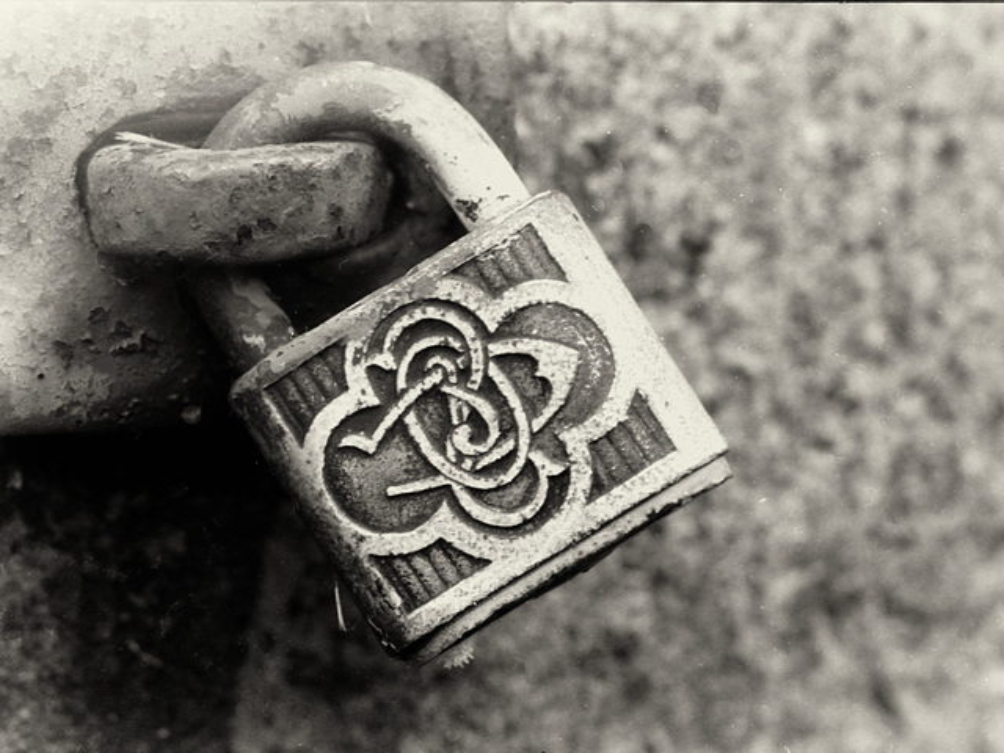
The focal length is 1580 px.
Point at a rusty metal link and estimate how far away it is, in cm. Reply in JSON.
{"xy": [228, 196], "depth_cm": 15.8}
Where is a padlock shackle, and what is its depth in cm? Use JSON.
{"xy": [385, 118], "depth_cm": 16.6}
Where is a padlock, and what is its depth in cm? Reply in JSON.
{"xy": [463, 383], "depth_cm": 16.8}
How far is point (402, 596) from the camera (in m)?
0.17
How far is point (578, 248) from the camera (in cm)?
16.6
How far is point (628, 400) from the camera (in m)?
0.17
